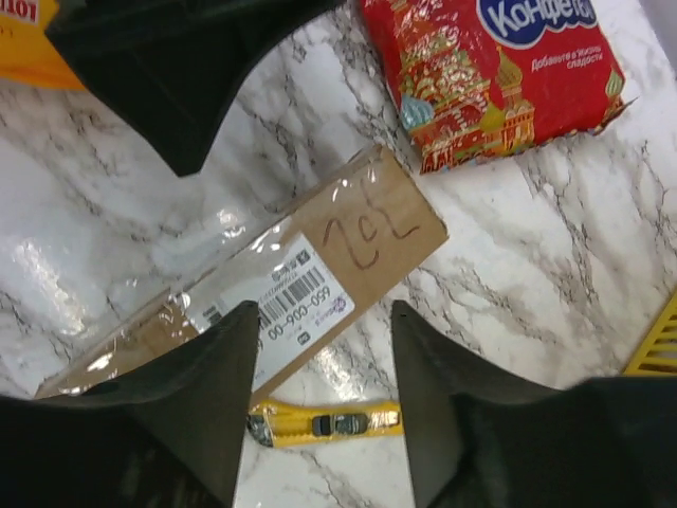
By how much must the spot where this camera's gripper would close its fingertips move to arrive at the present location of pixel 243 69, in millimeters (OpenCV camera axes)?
(-31, -91, 9)

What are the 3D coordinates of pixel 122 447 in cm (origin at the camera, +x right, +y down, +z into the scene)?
(-3.0, 2.6, 5.7)

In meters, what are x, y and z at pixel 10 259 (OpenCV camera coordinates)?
(-0.206, 0.002, 0.255)

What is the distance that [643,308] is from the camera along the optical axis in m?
0.391

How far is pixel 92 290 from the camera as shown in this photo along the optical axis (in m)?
0.267

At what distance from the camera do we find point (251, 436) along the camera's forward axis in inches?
11.29

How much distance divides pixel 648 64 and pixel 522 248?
0.815 feet

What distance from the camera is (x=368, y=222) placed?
24.3cm

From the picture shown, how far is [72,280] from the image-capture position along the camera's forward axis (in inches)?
10.38

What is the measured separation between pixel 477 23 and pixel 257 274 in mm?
242

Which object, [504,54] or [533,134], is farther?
[533,134]

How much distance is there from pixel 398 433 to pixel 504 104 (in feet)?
0.848

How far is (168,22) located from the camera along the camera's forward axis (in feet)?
0.442

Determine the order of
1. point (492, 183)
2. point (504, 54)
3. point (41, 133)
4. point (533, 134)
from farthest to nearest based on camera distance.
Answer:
point (492, 183) → point (533, 134) → point (504, 54) → point (41, 133)

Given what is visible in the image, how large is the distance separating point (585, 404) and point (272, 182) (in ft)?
0.923

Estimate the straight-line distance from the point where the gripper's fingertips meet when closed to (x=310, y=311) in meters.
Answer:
0.083

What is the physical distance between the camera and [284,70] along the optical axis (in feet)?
1.018

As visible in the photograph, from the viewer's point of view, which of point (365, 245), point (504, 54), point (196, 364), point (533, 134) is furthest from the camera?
point (533, 134)

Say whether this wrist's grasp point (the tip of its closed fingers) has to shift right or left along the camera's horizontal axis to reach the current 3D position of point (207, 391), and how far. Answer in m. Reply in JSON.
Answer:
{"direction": "left", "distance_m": 0.024}

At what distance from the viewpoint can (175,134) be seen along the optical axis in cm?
18.6

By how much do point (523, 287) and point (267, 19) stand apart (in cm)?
29.9

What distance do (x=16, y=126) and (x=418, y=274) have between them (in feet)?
0.960

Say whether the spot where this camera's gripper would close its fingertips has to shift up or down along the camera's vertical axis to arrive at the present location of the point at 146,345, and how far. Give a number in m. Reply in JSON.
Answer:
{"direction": "down", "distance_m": 0.025}

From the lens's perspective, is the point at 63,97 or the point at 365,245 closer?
the point at 365,245

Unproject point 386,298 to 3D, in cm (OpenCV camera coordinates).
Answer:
(3.5, 3.3, 32.1)

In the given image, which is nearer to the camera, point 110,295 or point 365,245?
point 365,245

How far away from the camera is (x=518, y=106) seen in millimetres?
311
